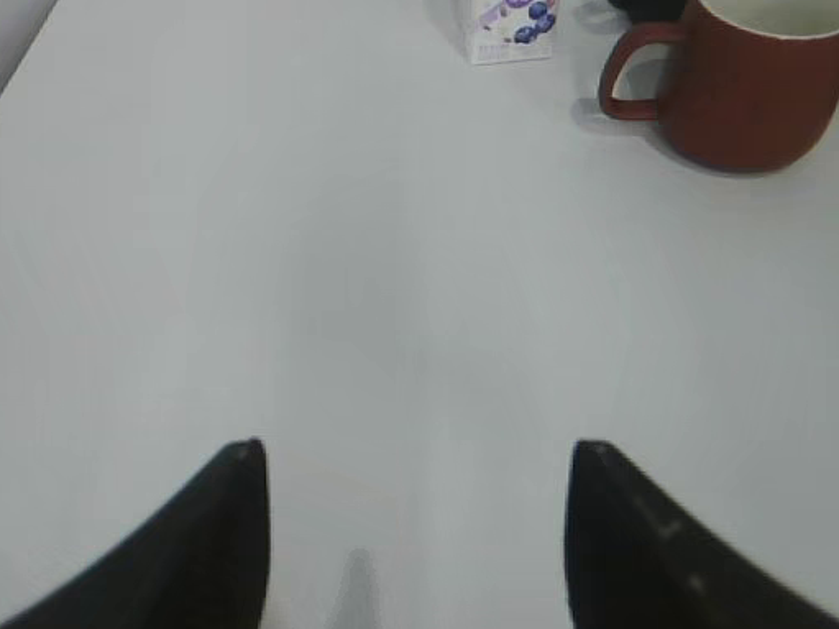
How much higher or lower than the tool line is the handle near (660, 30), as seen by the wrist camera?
46 millimeters up
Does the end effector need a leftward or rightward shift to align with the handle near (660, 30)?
Right
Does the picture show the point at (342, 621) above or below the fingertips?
Below
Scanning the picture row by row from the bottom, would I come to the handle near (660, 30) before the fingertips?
No
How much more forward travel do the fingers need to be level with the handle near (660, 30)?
332 millimeters
